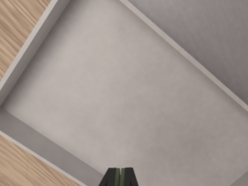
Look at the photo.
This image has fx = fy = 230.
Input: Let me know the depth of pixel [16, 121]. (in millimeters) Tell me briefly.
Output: In camera coordinates, pixel [16, 121] has a depth of 259mm.
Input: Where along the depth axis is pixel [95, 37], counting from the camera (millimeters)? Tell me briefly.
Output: Pixel [95, 37] sits 227mm from the camera.
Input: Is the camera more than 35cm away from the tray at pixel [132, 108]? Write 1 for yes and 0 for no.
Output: 0
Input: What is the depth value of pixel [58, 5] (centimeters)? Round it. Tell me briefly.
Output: The range from the camera to pixel [58, 5] is 20cm.
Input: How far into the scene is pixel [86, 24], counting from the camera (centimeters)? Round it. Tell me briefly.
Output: The z-distance from the camera to pixel [86, 24] is 22cm.
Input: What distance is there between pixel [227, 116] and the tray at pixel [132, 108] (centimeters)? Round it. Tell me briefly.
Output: Pixel [227, 116] and the tray at pixel [132, 108] sit about 10cm from each other.
